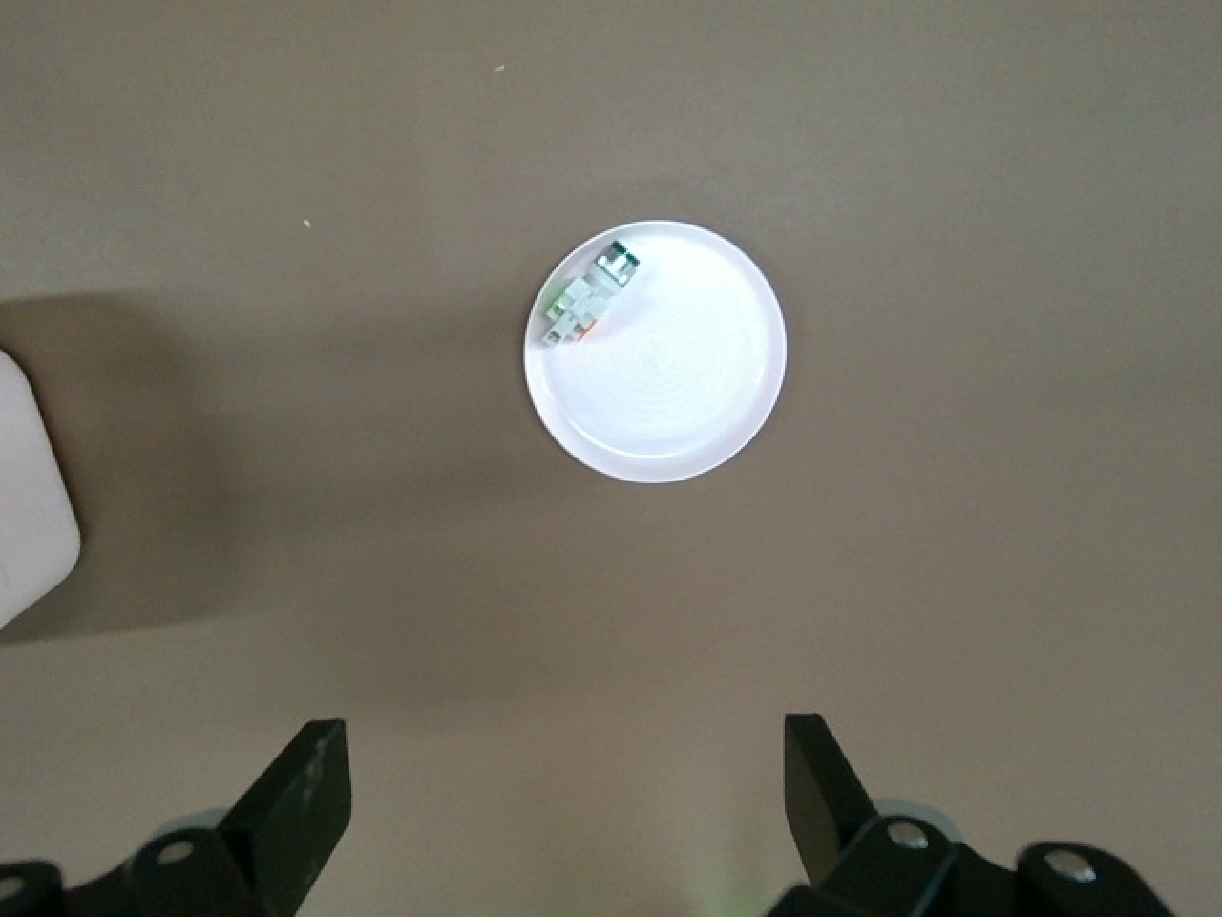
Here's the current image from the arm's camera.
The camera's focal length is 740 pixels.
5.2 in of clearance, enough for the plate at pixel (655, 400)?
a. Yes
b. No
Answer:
b. No
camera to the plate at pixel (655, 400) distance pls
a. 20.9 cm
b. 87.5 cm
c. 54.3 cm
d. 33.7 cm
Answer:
c. 54.3 cm
